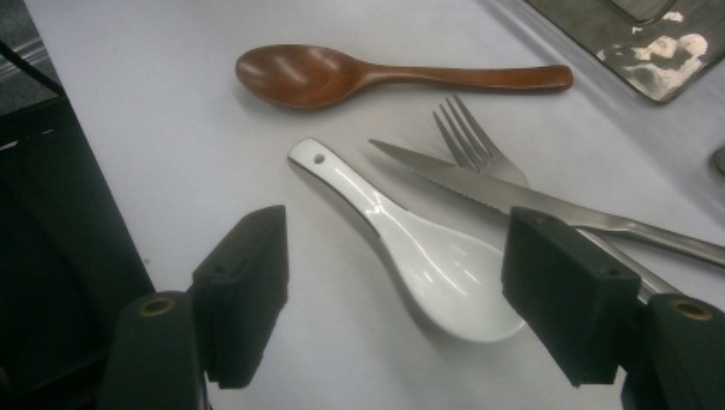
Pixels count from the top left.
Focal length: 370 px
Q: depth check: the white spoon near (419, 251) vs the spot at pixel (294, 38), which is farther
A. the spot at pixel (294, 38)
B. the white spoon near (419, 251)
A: A. the spot at pixel (294, 38)
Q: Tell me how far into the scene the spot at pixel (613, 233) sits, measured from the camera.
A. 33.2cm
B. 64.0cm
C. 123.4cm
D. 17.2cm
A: D. 17.2cm
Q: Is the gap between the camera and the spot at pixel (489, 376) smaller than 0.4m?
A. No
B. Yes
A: B. Yes
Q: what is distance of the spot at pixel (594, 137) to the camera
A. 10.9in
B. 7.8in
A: B. 7.8in
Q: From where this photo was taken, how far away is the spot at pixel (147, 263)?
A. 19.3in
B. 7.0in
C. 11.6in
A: B. 7.0in
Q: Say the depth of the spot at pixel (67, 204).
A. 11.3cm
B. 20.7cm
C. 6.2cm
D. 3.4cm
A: B. 20.7cm
